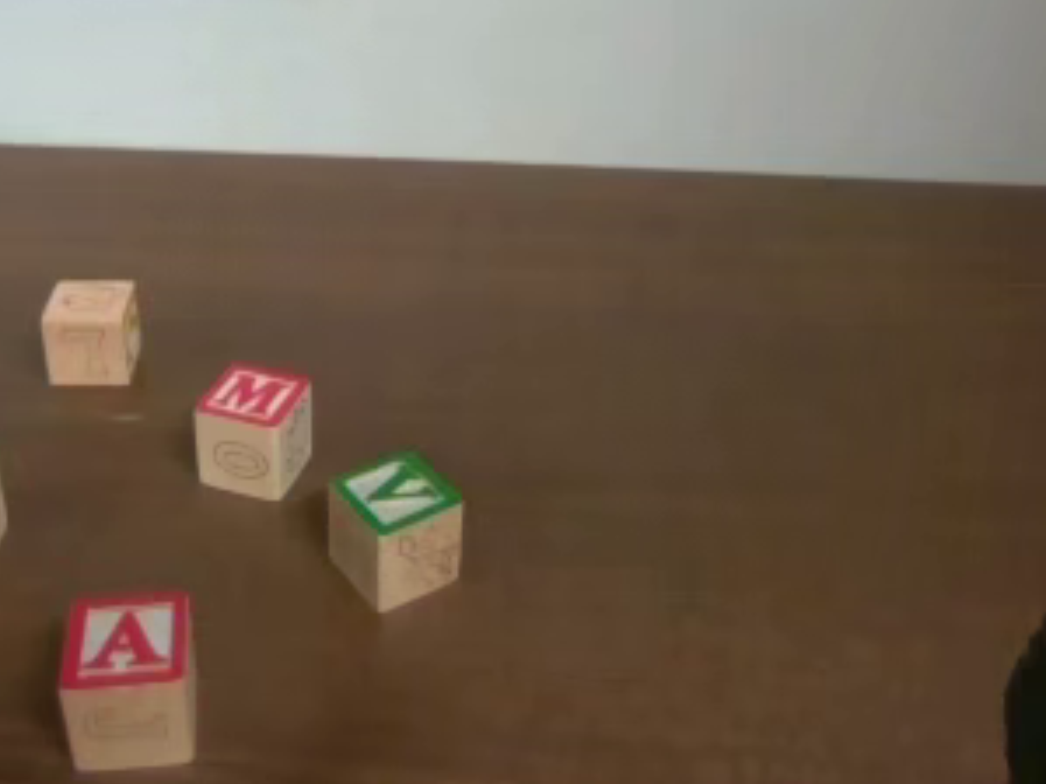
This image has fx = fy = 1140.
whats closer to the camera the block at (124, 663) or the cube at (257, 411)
block
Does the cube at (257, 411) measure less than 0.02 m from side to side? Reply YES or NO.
NO
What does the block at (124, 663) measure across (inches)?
1.3
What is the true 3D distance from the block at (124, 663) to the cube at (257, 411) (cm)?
10.7
